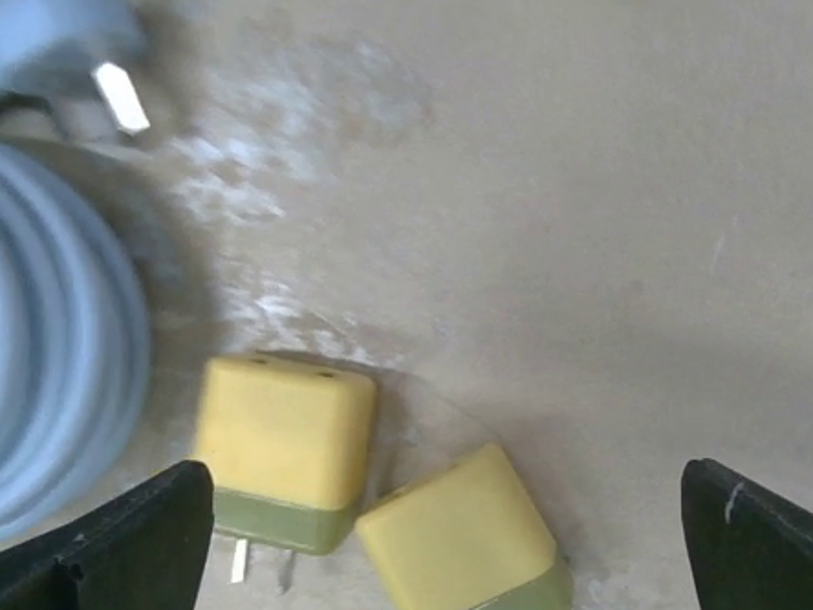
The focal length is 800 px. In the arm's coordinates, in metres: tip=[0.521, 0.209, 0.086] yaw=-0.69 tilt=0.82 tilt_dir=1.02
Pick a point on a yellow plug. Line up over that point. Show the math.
Yellow plug: pixel (458, 541)
Where the gripper would land: (484, 430)
Error right in the picture ≈ -0.003 m
Error up in the picture ≈ -0.023 m
Picture right, in the arm's axes = (cos(yaw), sin(yaw)) = (cos(-0.69), sin(-0.69)) = (0.771, -0.637)
Picture up, in the arm's axes = (-sin(yaw), cos(yaw)) = (0.637, 0.771)
Move = error right · picture right + error up · picture up = -0.003 · (0.771, -0.637) + (-0.023) · (0.637, 0.771) = (-0.017, -0.016) m
Target = tip + move = (0.521, 0.209) + (-0.017, -0.016) = (0.504, 0.193) m
Length of the move = √((-0.017)² + (-0.016)²) = 0.023 m
Lined up before moving (within 0.02 m)? 0.023 ≥ 0.02, so no
